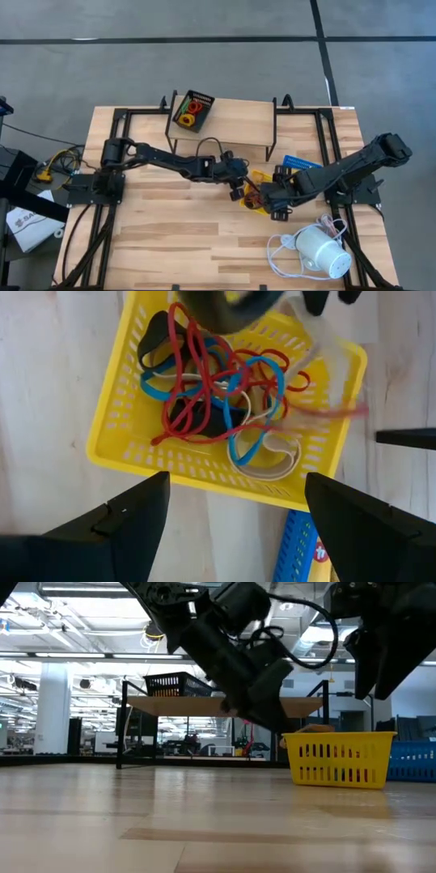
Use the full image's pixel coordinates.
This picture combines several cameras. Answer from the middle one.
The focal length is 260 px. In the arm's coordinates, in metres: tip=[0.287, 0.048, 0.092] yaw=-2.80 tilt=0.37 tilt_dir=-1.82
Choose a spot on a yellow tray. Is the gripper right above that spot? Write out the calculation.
Yellow tray: pixel (117, 412)
Going straight down, the gripper lands at: (202, 454)
Offset right in the image ≈ -0.057 m
Offset up in the image ≈ 0.031 m
Image right, in the arm's axes = (cos(yaw), sin(yaw)) = (cos(-2.80), sin(-2.80)) = (-0.942, -0.335)
Image up, in the arm's axes = (-sin(yaw), cos(yaw)) = (0.335, -0.942)
Move = offset right * image right + offset up * image up = -0.057 * (-0.942, -0.335) + 0.031 * (0.335, -0.942) = (0.064, -0.010) m
Goal = tip + move = (0.287, 0.048) + (0.064, -0.010) = (0.351, 0.038) m
Length of the move = sqrt(0.064^2 + (-0.010)^2) = 0.065 m
Lined up (within 0.02 m)? 0.065 >= 0.02, so no
